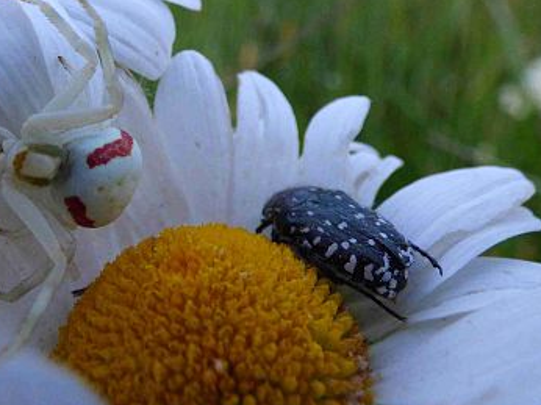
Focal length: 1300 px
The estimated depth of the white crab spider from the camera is 8.4 cm.
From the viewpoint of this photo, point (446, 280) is 8.9 cm away.
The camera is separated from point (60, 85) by 8.9 cm.
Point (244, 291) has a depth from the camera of 8.2 cm.
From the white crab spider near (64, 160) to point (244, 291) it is 1.4 cm.
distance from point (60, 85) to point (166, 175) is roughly 1.2 cm
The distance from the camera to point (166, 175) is 9.6 cm.
